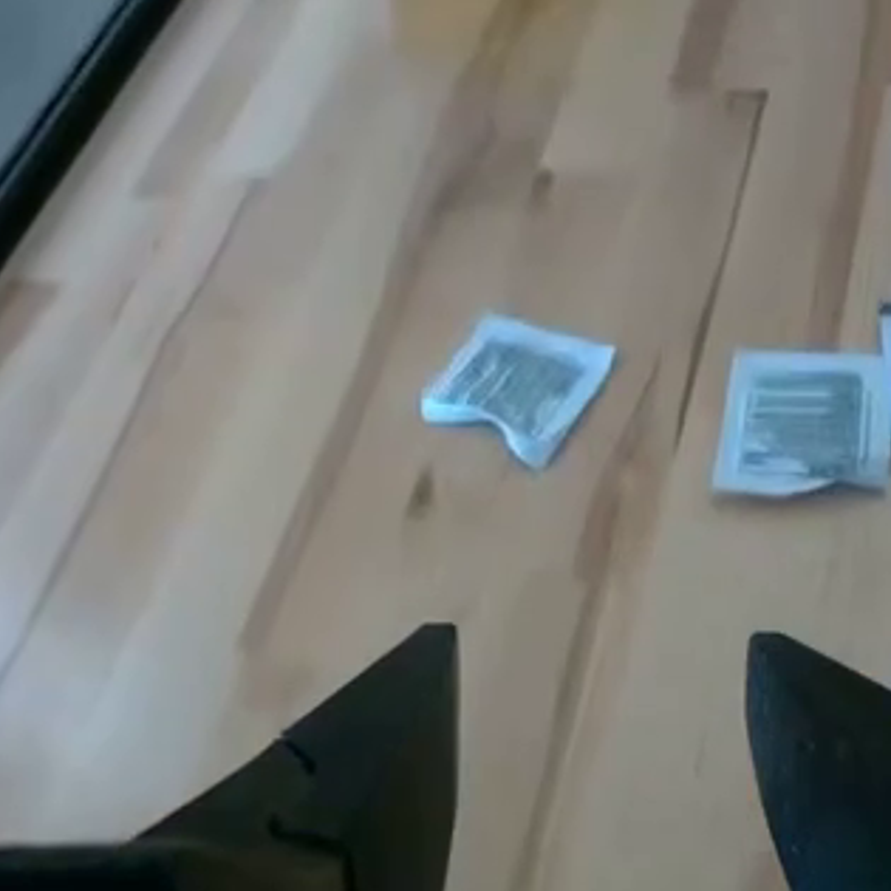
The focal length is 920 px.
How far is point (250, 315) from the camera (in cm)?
38.6
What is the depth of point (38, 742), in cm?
31.3
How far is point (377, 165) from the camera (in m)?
0.411
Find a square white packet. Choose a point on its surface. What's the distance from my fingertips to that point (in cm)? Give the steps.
Where the fingertips would meet: pixel (613, 668), depth ≈ 11.0 cm
Square white packet: pixel (807, 417), depth ≈ 28.7 cm
Forward = object depth - fingertip depth = 28.7 - 11.0 = 17.7 cm
Right of the fingertips ≈ 7.7 cm
Down from the fingertips ≈ -4.8 cm
Distance = √(forward² + right² + down²) = √(17.7² + 7.7² + (-4.8)²) = 19.9 cm
